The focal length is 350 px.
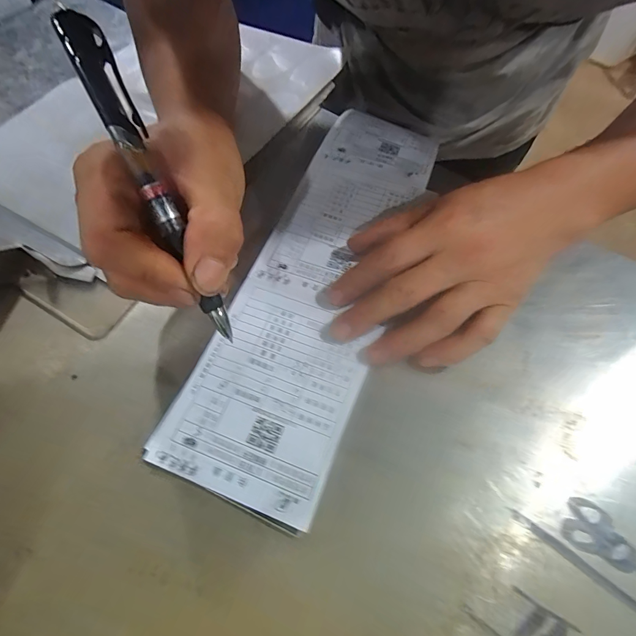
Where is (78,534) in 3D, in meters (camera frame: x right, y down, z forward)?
(-0.120, 0.108, 0.161)

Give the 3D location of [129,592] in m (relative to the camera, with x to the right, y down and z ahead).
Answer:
(-0.090, 0.130, 0.152)

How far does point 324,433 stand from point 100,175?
15.9cm

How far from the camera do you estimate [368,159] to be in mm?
296

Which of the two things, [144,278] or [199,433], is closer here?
[144,278]

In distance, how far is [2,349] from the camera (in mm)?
213

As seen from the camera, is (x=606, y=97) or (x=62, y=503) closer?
(x=62, y=503)

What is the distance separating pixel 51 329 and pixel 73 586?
5.86 inches

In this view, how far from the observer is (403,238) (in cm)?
20.5

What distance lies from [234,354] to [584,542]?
20.2 cm

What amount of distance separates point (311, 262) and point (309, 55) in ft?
0.859

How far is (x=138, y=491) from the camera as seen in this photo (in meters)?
0.174

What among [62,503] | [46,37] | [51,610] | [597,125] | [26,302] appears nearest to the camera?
[51,610]

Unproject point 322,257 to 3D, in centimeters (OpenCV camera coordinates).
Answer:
(0.2, -4.1, 24.8)

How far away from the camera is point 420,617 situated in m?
0.150

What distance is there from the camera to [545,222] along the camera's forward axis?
0.715 ft

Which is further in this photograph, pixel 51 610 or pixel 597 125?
pixel 597 125

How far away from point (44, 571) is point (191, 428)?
9.2 cm

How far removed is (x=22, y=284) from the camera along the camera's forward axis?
0.231m

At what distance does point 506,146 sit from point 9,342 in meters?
0.614

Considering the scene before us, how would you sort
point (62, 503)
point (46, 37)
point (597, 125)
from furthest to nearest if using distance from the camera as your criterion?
point (597, 125), point (46, 37), point (62, 503)

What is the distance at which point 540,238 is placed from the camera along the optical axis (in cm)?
21.5

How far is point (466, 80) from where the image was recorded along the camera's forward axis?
432 millimetres
